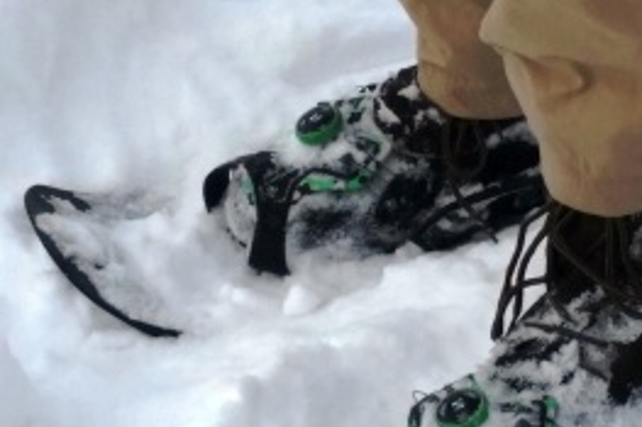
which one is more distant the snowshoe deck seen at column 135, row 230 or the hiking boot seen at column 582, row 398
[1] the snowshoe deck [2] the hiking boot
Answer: 1
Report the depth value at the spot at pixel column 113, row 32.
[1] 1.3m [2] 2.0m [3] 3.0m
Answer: 2
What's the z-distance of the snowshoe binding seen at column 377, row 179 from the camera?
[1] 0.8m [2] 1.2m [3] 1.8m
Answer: 3
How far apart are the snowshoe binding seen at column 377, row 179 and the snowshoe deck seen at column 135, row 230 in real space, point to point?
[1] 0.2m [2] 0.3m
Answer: 1
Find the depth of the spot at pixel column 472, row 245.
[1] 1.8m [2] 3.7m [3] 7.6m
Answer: 1
